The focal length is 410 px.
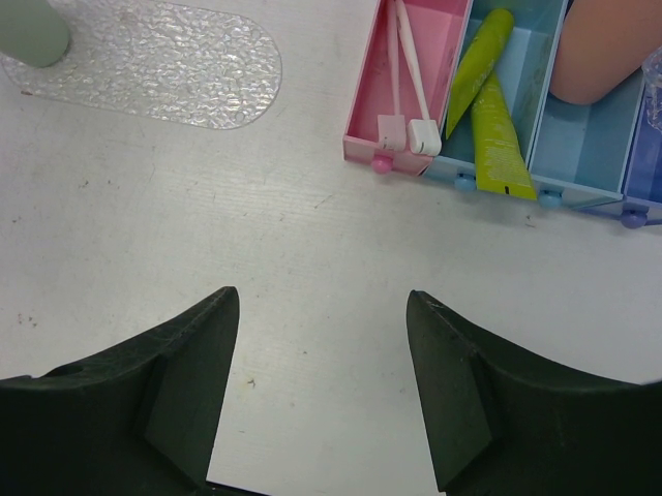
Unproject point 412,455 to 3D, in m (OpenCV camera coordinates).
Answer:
(0.081, 0.204, 0.395)

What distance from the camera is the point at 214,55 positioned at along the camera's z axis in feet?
1.332

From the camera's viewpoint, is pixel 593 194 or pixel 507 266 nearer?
pixel 593 194

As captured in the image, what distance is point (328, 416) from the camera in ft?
1.309

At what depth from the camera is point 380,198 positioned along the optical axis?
399 mm

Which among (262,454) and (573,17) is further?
(262,454)

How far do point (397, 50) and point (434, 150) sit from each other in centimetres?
11.1

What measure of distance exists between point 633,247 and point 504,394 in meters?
0.417

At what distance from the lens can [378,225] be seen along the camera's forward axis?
399 mm

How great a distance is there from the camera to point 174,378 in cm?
8.7

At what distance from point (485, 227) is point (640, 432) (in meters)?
0.373

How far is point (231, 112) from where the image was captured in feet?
1.329

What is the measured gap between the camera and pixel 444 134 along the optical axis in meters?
0.346

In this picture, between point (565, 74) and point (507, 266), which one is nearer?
point (565, 74)

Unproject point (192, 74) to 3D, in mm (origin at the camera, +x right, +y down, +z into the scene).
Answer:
(-137, -173, 407)

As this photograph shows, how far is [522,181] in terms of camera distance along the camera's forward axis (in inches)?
11.87

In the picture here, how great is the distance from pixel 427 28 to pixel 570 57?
0.450 ft

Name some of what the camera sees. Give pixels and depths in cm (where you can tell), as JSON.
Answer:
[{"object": "pink bin", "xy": [362, 104]}, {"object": "salmon cup", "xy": [609, 52], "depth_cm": 29.5}, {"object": "blue bin", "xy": [548, 114]}]
